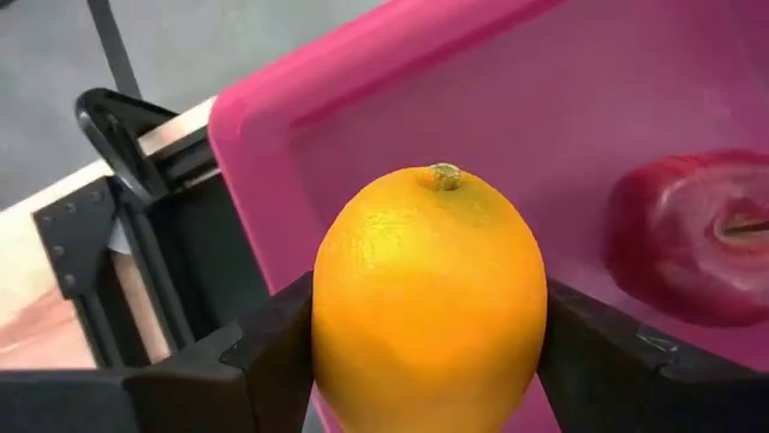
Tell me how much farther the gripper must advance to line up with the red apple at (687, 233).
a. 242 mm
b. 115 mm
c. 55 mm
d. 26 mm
d.
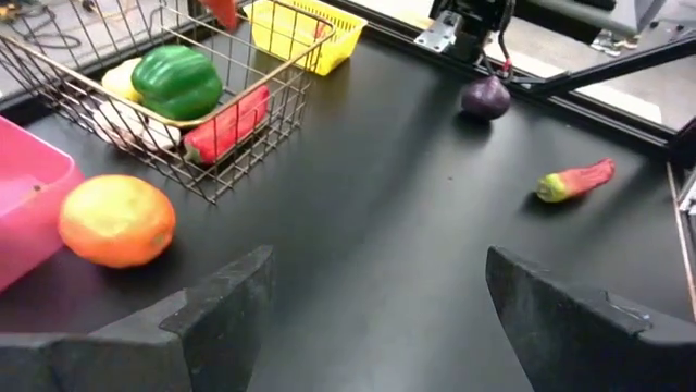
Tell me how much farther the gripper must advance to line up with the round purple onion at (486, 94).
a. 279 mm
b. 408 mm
b.
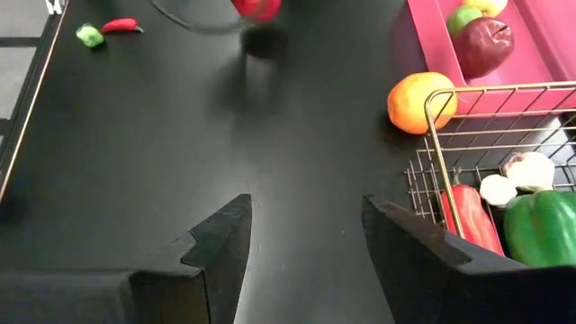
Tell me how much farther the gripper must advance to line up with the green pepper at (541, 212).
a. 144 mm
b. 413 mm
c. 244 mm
a.
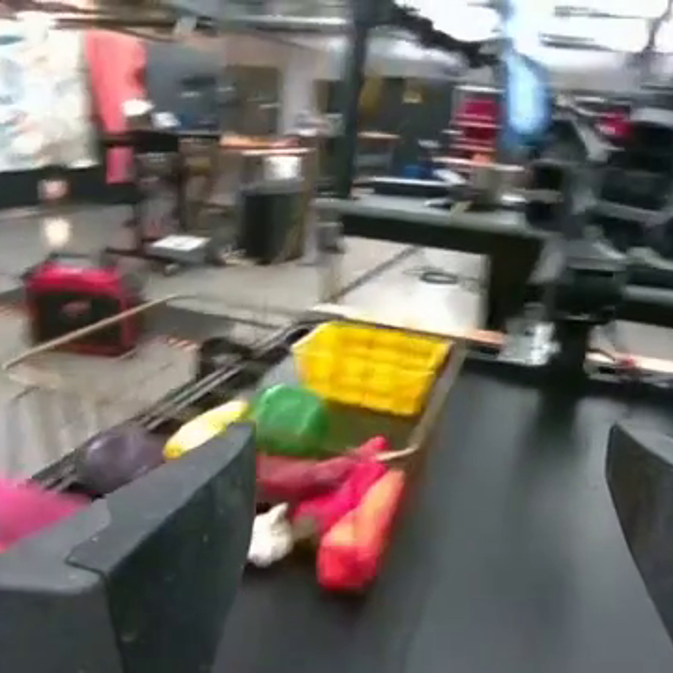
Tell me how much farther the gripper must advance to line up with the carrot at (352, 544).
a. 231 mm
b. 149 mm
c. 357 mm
a.
